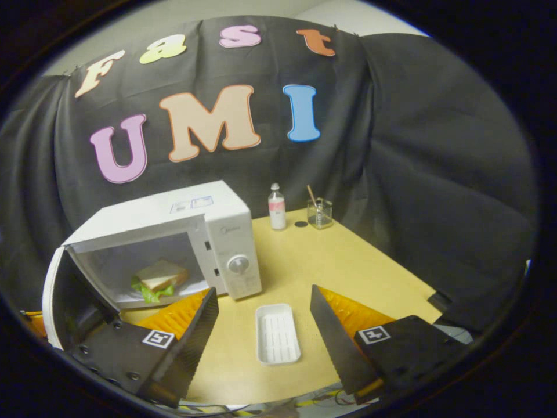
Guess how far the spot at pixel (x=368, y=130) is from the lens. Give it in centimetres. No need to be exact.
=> I'd estimate 77 centimetres.
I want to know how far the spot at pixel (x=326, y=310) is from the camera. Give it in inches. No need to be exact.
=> About 4 inches.
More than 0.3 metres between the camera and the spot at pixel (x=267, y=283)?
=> Yes.
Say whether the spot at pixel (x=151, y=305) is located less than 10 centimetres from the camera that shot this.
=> No.
